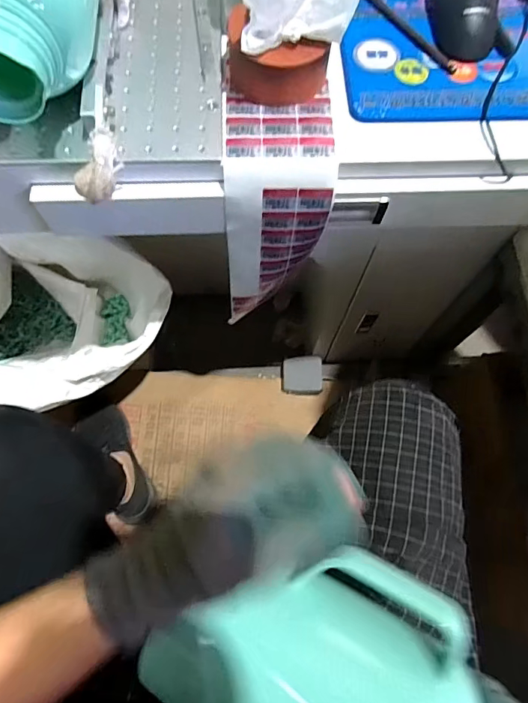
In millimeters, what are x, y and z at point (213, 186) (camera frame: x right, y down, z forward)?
(-50, -161, 438)

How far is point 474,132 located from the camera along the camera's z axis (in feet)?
1.433

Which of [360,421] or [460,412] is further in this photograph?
[460,412]

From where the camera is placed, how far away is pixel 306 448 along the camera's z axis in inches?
10.99

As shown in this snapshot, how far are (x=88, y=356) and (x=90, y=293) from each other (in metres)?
0.235

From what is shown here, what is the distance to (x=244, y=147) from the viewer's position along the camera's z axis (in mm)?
428

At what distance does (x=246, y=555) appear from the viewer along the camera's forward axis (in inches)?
9.93

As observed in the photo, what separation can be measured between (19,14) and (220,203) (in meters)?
0.209

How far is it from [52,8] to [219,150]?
0.163 m

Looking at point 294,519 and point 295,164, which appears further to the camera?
point 295,164

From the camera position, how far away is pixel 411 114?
0.449m

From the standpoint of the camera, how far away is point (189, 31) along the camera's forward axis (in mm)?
467

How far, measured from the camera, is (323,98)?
45.2 centimetres

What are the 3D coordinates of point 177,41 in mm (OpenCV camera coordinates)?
(-89, -320, 465)

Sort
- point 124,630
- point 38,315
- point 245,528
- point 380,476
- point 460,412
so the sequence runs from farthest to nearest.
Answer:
point 38,315 → point 460,412 → point 380,476 → point 124,630 → point 245,528

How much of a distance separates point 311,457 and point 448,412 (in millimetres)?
212

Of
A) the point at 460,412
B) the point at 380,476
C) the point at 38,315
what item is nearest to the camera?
the point at 380,476

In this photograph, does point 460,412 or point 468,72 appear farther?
point 460,412

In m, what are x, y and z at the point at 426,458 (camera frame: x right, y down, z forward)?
(0.143, 0.095, 0.395)

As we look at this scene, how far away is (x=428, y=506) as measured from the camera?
38.3cm

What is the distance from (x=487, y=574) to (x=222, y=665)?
0.604 meters

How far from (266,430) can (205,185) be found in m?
0.542

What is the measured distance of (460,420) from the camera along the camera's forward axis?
2.658 ft
